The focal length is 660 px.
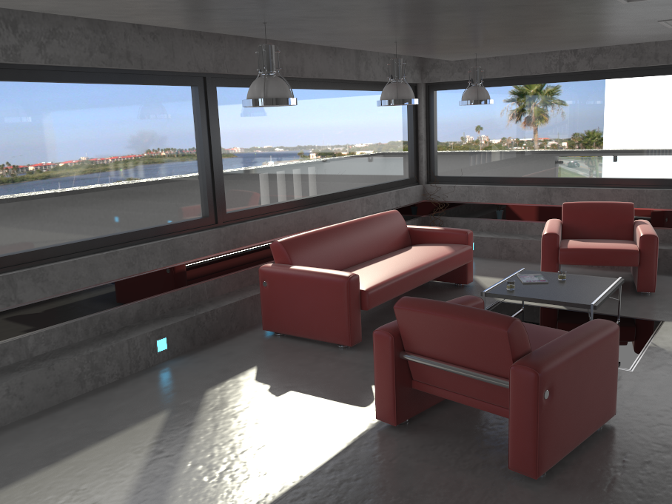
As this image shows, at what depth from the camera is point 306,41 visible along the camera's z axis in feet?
18.5

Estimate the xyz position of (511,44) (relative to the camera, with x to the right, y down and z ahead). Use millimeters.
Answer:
(1749, -2078, 6545)

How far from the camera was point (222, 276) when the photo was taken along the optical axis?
6.61 m

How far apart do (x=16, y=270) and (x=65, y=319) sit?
0.54 metres

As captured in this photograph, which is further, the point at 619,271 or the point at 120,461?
the point at 619,271

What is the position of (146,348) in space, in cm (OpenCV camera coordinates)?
(-158, 81, 549)

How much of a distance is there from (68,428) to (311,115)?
4.65m

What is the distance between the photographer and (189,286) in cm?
626

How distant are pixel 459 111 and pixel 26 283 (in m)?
6.63

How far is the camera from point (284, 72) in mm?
7140

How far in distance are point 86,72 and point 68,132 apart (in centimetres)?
51

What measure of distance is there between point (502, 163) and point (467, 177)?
0.56m

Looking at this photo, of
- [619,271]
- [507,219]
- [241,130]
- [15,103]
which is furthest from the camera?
[507,219]

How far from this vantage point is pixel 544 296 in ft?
18.2

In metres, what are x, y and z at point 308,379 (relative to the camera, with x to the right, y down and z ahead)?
(-0.22, 0.99, 5.10)

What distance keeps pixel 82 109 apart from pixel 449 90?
19.0 feet

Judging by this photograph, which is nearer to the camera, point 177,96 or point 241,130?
point 177,96

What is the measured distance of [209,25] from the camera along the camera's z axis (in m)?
4.58

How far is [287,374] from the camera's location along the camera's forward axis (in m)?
5.23

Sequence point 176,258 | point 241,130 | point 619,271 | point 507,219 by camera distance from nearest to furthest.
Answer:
1. point 176,258
2. point 241,130
3. point 619,271
4. point 507,219

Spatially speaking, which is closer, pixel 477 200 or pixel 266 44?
pixel 266 44

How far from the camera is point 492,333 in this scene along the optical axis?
3.52 m

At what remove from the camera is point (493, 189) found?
30.6ft
